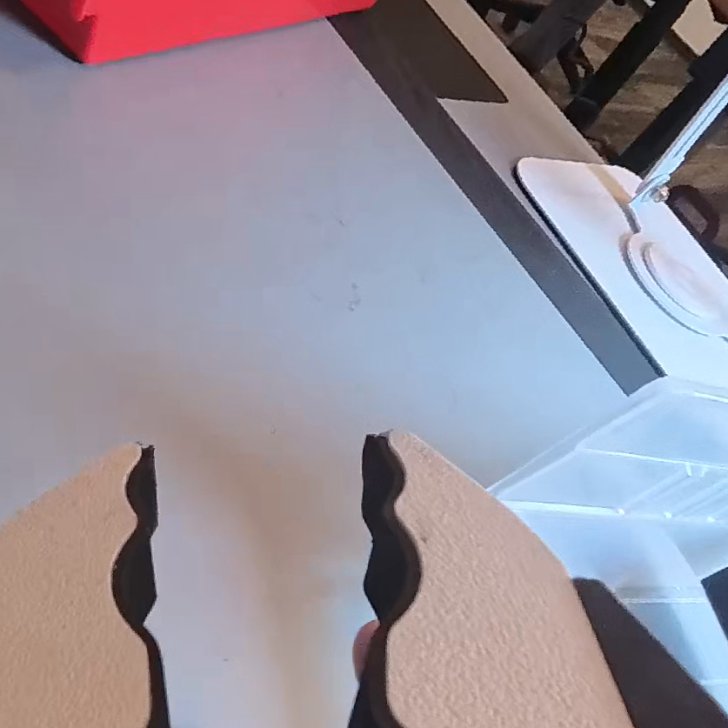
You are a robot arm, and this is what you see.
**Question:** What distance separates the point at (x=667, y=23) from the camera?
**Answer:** 1947 mm

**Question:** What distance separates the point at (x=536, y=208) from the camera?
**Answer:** 477 mm

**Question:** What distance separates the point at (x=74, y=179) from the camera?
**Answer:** 273 mm

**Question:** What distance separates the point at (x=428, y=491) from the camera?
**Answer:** 111 mm

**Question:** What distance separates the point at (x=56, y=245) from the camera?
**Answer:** 246 mm

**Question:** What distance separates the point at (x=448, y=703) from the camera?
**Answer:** 72 mm

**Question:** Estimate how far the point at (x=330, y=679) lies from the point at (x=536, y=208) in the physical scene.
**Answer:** 354 mm

